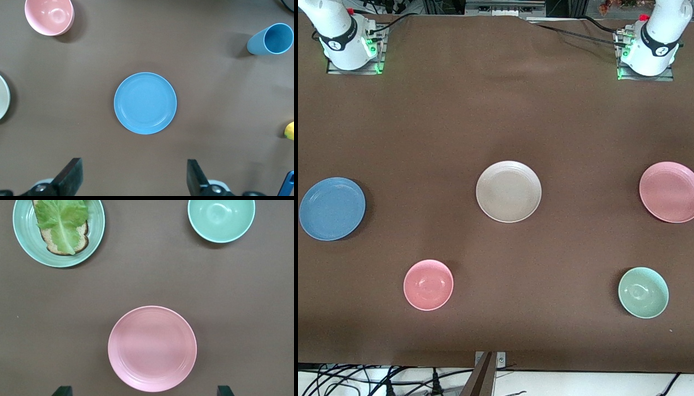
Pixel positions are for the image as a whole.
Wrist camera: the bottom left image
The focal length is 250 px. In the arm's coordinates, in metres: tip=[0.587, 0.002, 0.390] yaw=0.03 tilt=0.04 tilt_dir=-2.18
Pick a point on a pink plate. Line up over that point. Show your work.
Pink plate: at (152, 348)
Going straight down, the gripper lands at: (160, 306)
Error right in the image ≈ -0.022 m
Error up in the image ≈ -0.097 m
Image right, in the arm's axes = (cos(yaw), sin(yaw)) = (cos(0.03), sin(0.03)) = (1.000, 0.030)
Image up, in the arm's axes = (-sin(yaw), cos(yaw)) = (-0.030, 1.000)
Move = error right · image right + error up · image up = -0.022 · (1.000, 0.030) + (-0.097) · (-0.030, 1.000) = (-0.019, -0.098) m
Goal = tip + move = (0.587, 0.002) + (-0.019, -0.098) = (0.568, -0.096) m
Distance to move = √((-0.019)² + (-0.098)²) = 0.100 m
Lined up already (within 0.02 m)? 0.100 ≥ 0.02, so no
